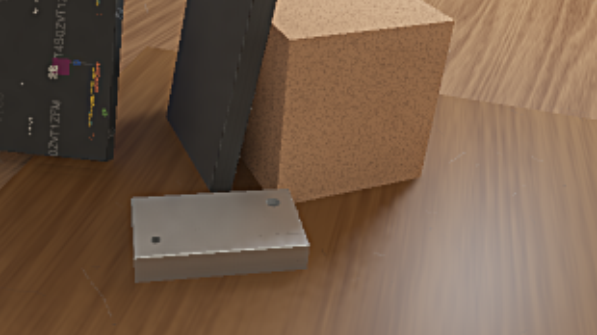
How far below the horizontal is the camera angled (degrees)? 33
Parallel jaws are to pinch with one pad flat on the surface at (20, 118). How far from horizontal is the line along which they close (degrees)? 26
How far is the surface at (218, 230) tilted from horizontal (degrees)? 0
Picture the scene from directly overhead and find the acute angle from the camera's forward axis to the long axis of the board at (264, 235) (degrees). 74
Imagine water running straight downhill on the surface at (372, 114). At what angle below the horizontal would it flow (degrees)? 90
